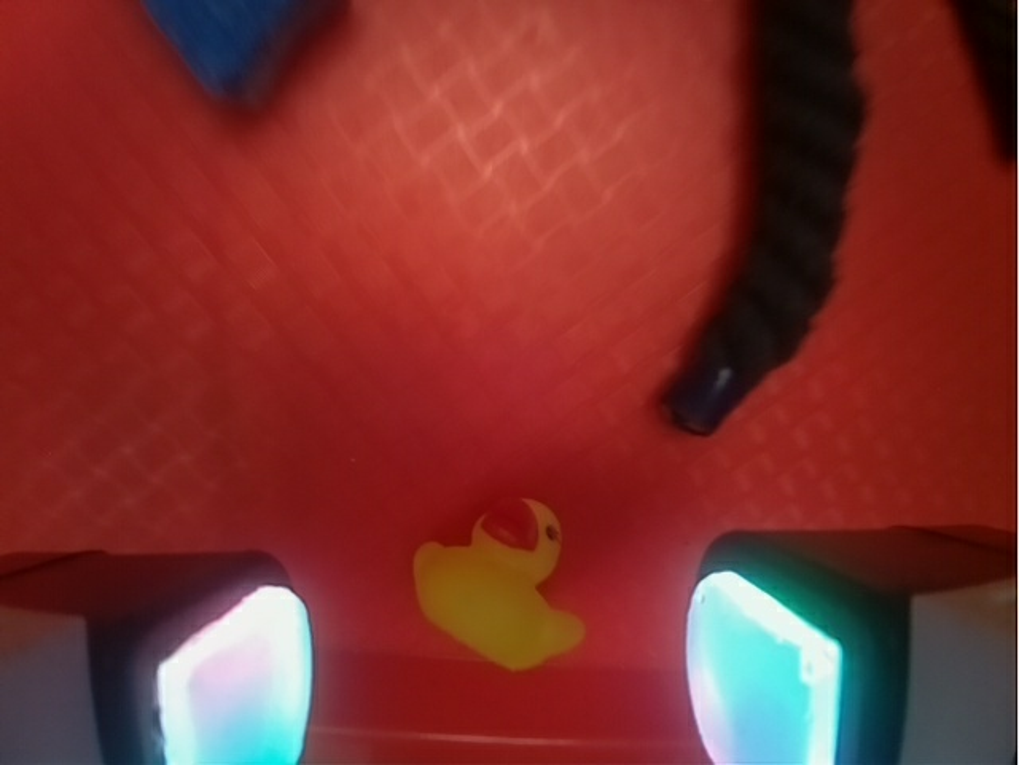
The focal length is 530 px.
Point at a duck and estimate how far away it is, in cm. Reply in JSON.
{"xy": [495, 587], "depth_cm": 9.1}
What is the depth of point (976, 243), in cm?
10.8
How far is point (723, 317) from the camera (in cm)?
9.9
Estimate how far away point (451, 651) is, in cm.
12.0
